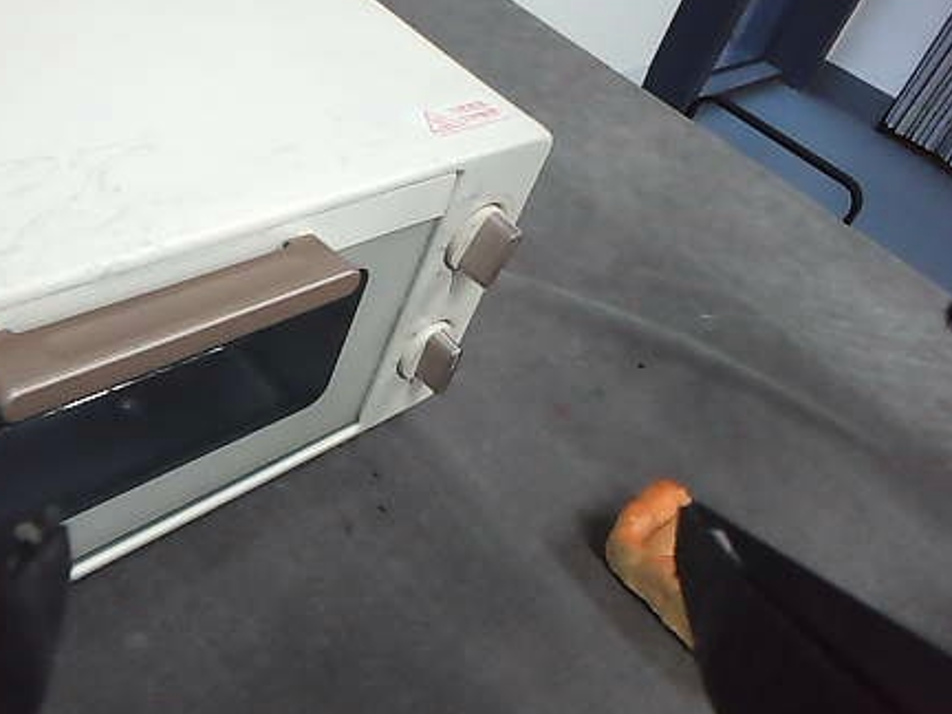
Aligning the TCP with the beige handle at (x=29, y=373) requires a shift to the left.
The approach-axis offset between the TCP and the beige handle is 14.9 cm.
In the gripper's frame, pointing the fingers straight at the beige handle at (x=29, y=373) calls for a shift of 9.7 cm left and 4.6 cm down.
